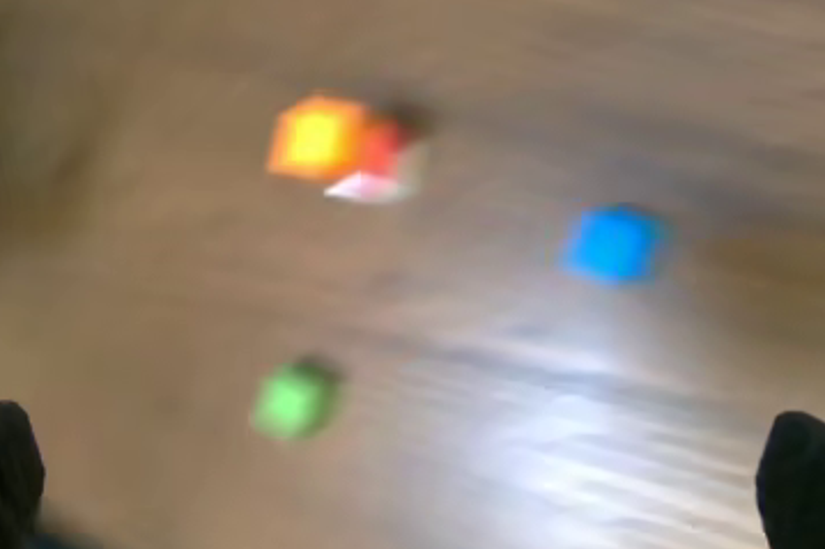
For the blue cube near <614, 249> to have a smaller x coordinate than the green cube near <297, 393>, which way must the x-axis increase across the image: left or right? left
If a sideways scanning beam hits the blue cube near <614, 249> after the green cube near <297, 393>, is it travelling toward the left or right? right
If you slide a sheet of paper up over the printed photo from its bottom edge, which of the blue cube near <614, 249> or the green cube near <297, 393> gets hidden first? the green cube
